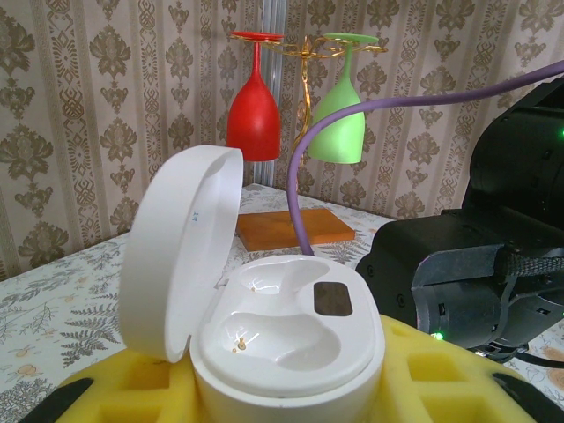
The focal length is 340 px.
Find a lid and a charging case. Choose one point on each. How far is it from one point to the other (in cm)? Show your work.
Lid: at (182, 229), depth ≈ 6.3 cm
Charging case: at (283, 334), depth ≈ 7.6 cm
Offset across the image ≈ 3.0 cm
Depth offset = 7.6 − 6.3 = 1.3 cm
Total distance = √(offset across the image² + depth offset²) = √(3.0² + 1.3²) = 3.3 cm
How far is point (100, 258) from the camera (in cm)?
52.2
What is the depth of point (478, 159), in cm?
20.1
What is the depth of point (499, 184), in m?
0.190
